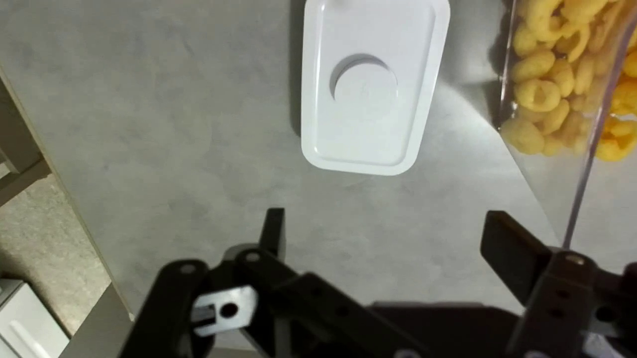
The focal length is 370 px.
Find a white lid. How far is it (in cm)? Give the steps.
Location: (372, 39)
Edges: (302, 83), (433, 88)
Apparent size = √((433 - 302)² + (88 - 83)²) = 131 px
Physical size ≈ 11.8 cm
Depth = focal length · physical size / apparent size = 370 · 11.8 / 131 = 33.3 cm
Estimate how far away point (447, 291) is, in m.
0.47
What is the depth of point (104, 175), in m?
0.44
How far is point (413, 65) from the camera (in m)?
0.32
